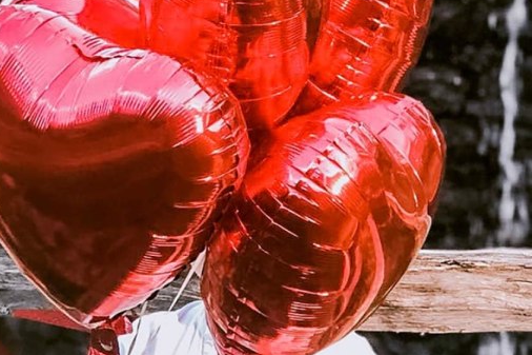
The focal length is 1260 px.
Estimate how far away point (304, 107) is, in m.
1.94
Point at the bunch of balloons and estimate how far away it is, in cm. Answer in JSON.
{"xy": [211, 115], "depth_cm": 177.5}
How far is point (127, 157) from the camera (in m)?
1.77
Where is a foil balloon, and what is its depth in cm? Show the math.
Position in the image: (87, 151)
Opposite edges: (2, 5), (166, 280)
Apparent span = √((166 − 2)² + (280 − 5)²) = 320 px
True span ≈ 45.6 cm
Distance = focal length × true span ÷ apparent span = 1260 × 45.6 ÷ 320 = 179.6 cm
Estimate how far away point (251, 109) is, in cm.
186.5
